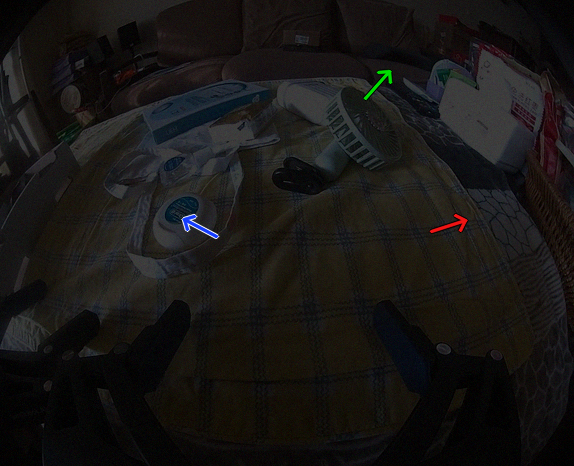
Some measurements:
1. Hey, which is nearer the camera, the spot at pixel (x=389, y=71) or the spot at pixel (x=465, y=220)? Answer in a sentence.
Depth-wise, of the spot at pixel (x=389, y=71) and the spot at pixel (x=465, y=220), the nearer is the spot at pixel (x=465, y=220).
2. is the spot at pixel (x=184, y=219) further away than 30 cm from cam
no
